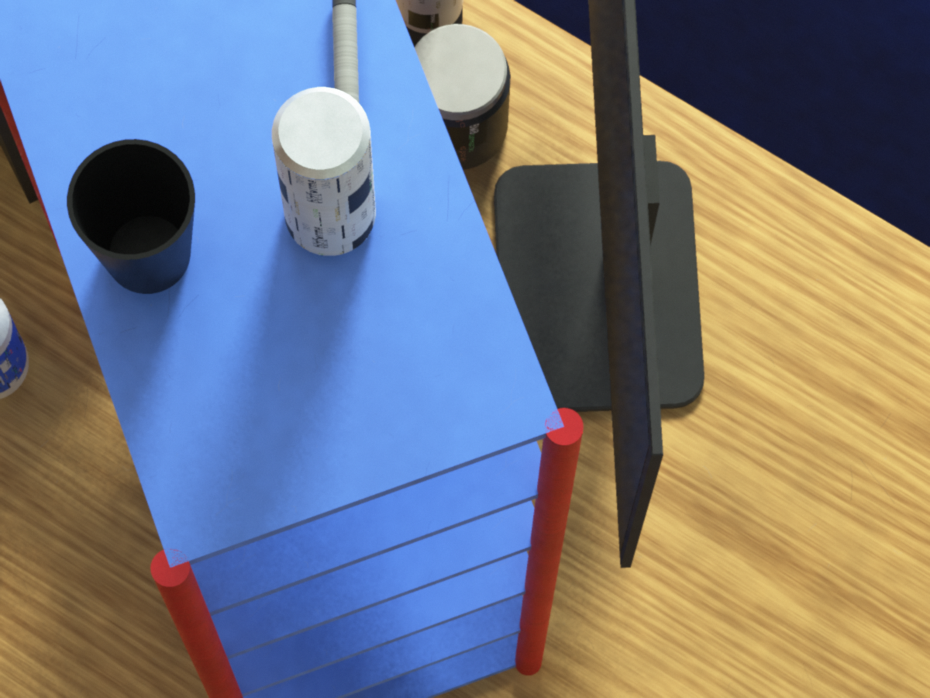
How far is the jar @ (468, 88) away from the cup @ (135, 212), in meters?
0.71 m
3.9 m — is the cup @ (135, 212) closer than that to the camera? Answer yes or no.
yes
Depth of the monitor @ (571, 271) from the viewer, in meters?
2.35 m
